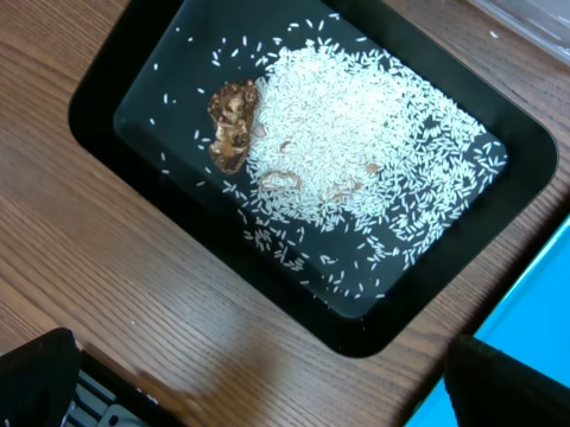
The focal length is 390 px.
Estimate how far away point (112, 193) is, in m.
0.313
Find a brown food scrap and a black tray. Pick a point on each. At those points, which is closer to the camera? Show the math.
Brown food scrap: at (234, 101), depth: about 25.3 cm
Black tray: at (115, 102), depth: about 29.0 cm
Depths: 25.3 < 29.0
Answer: brown food scrap
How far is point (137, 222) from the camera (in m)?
0.314
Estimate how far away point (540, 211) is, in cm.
25.8
